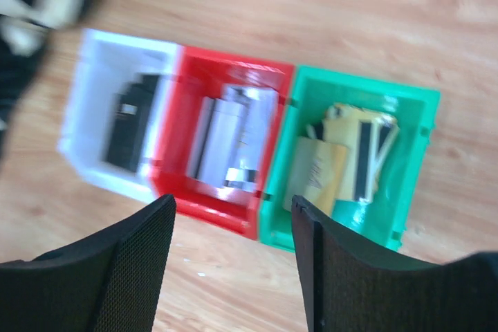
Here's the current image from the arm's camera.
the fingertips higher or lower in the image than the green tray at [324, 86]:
lower
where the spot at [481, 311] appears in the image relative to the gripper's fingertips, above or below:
below
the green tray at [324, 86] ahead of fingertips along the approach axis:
16 centimetres
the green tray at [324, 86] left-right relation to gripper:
right
